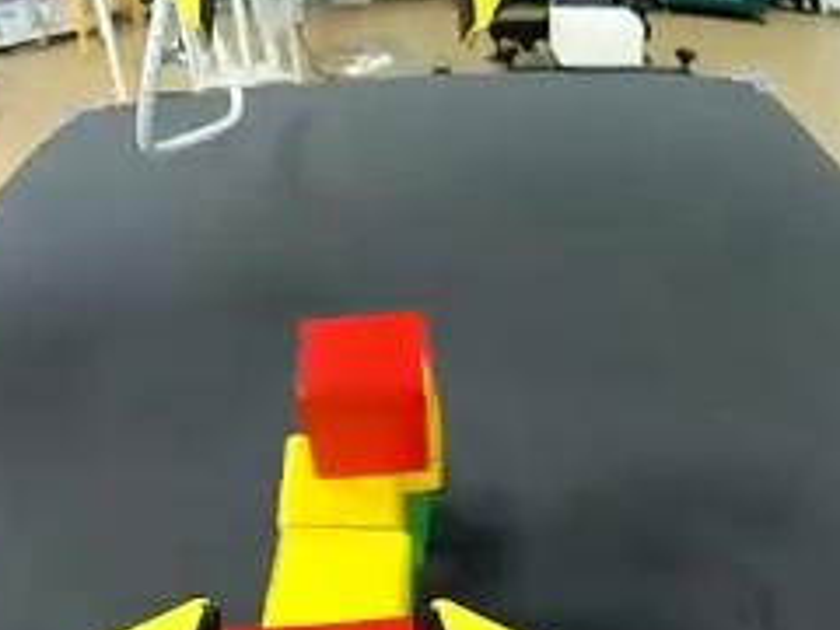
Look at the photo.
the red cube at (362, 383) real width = 0.030 m
